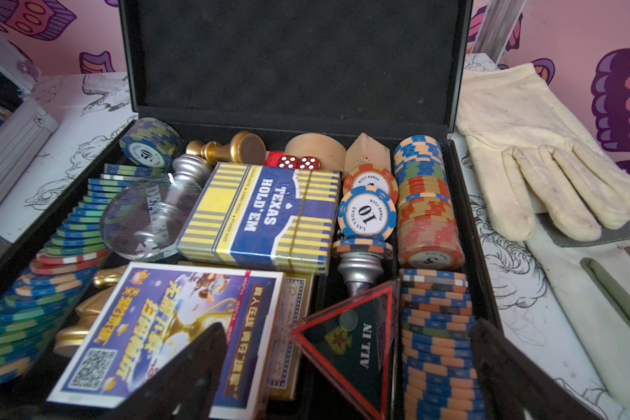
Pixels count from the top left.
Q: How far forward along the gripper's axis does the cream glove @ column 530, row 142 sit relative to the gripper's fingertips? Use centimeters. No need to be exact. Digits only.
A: 17
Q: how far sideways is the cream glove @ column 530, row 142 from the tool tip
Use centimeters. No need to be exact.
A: right: 17
